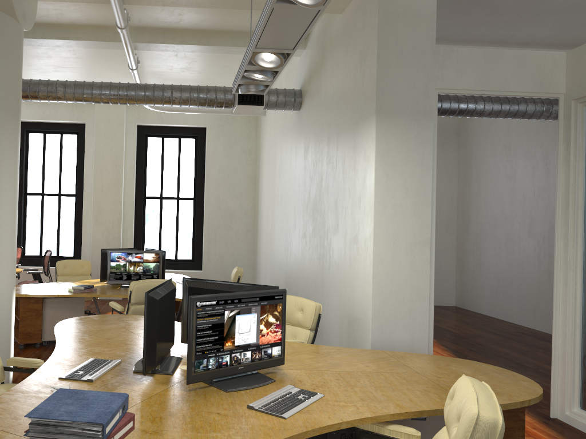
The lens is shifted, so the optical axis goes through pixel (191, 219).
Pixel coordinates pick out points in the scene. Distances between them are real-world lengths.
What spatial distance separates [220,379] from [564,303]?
362 centimetres

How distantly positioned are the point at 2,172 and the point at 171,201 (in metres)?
14.4

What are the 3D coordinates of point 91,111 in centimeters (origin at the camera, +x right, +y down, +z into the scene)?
(-227, -244, 1147)

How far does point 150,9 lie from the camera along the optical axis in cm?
648

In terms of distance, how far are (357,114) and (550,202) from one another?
589 cm

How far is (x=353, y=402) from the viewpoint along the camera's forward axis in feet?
9.24

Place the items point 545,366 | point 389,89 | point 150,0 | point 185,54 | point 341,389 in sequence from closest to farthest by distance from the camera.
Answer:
point 341,389 < point 389,89 < point 150,0 < point 545,366 < point 185,54

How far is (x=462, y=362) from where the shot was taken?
375 cm

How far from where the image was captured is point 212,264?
11.5m

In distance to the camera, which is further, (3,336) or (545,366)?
(545,366)

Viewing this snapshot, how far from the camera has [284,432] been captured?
2373 millimetres

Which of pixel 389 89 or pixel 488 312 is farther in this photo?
pixel 488 312

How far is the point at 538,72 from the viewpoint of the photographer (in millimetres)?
4719

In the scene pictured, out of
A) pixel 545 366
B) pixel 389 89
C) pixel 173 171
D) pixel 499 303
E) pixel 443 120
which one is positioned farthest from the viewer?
pixel 173 171

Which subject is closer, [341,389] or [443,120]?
[341,389]

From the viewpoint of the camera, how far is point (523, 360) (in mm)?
6808

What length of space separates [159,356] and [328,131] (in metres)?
3.96

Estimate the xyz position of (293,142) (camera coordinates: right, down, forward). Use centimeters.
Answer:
(160, -120, 792)

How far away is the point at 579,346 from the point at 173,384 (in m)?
3.90

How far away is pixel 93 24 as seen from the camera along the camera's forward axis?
23.0 feet

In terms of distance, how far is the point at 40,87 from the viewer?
7.34m

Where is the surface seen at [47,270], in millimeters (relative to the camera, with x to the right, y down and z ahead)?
(-2623, 924, 9255)

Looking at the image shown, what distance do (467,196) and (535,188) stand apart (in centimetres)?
216
